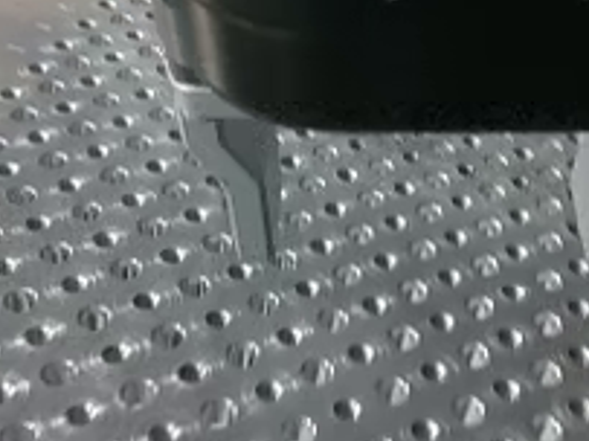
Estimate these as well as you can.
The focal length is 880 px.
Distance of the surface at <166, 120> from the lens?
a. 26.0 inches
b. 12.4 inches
b.
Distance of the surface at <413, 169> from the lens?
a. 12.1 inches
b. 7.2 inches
a.
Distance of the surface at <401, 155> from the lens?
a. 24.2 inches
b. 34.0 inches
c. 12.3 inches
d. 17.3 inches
c.
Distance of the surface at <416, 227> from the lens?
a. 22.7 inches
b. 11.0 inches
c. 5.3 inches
b.
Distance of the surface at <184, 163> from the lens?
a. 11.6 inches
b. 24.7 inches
a.
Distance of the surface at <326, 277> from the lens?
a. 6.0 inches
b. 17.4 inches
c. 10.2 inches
c.
